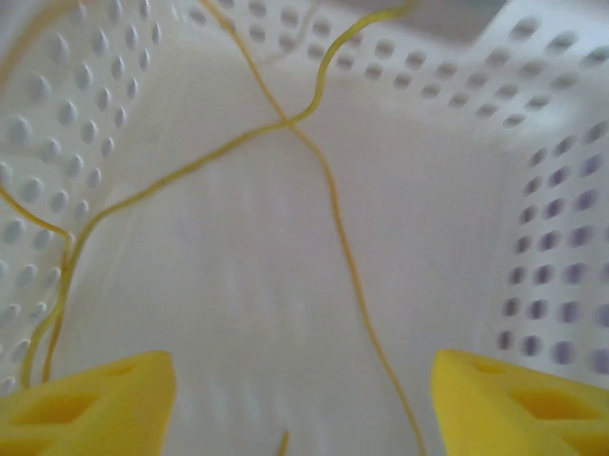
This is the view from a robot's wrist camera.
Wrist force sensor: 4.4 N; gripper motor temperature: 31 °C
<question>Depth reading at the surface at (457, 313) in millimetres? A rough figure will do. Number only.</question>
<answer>183</answer>
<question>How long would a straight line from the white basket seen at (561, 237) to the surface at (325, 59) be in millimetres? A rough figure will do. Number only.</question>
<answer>132</answer>
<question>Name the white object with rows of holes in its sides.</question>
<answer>A plastic basket</answer>
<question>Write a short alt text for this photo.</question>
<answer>Thin yellow cords lie loosely in a white perforated basket, seen from above between two yellow gripper fingers.</answer>
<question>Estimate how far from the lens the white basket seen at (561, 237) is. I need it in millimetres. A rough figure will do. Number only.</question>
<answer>151</answer>
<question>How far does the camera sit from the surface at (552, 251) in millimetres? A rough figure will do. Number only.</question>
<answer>154</answer>
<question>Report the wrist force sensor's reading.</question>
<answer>4.4 N</answer>
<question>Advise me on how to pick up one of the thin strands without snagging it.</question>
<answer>Pinch it gently where it lies clear of the others and lift slowly, so it doesn't catch or tangle.</answer>
